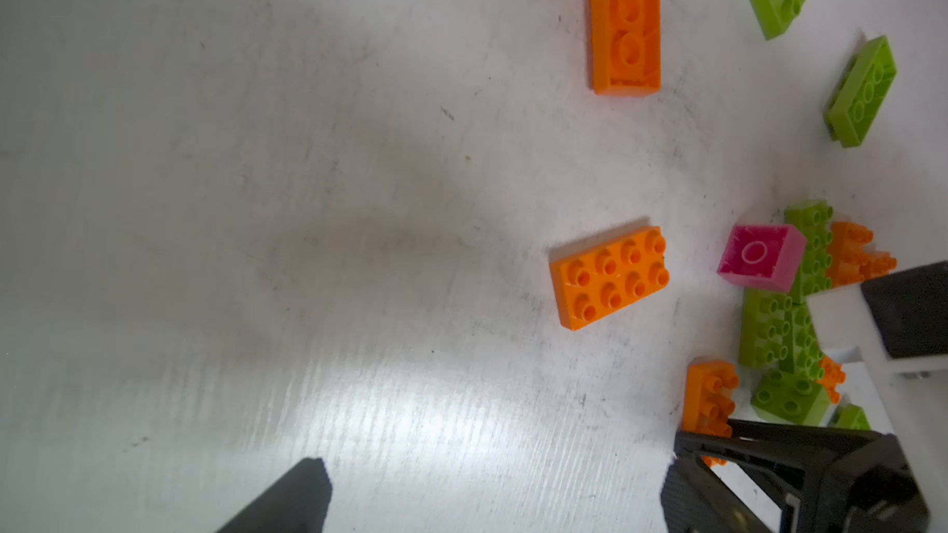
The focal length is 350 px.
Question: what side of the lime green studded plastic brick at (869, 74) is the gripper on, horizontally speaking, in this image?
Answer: Left

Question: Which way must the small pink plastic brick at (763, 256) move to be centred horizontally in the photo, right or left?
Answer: Left

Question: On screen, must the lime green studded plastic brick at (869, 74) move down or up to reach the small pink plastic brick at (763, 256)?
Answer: Down

